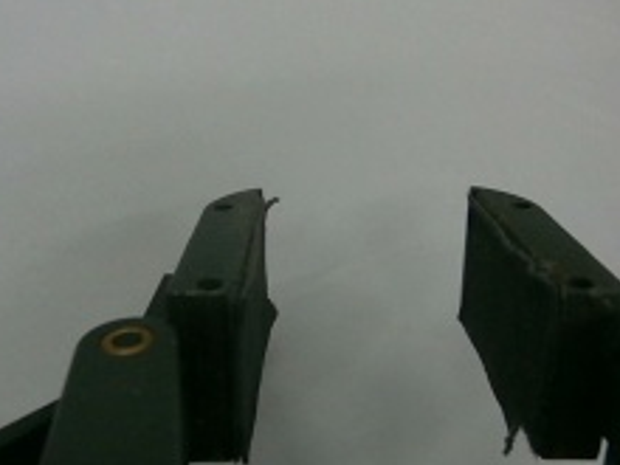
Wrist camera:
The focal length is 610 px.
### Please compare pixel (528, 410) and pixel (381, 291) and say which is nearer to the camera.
pixel (528, 410)

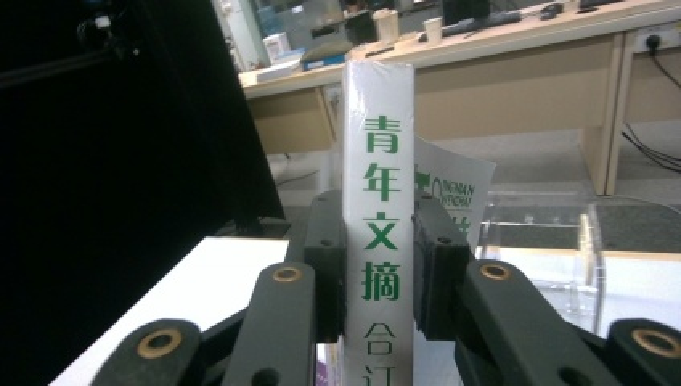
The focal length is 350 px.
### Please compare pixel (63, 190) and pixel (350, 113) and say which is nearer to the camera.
pixel (350, 113)

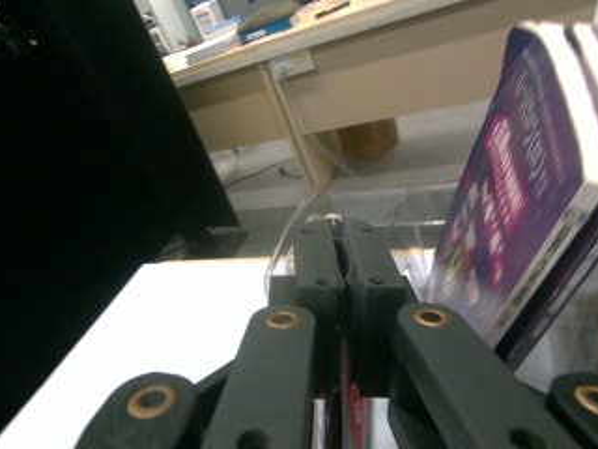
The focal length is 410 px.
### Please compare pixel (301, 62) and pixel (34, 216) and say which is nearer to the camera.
pixel (34, 216)

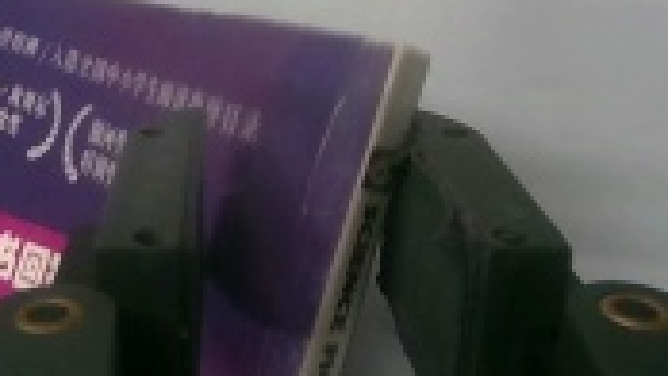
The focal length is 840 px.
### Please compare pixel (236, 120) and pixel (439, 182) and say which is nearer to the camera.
pixel (439, 182)

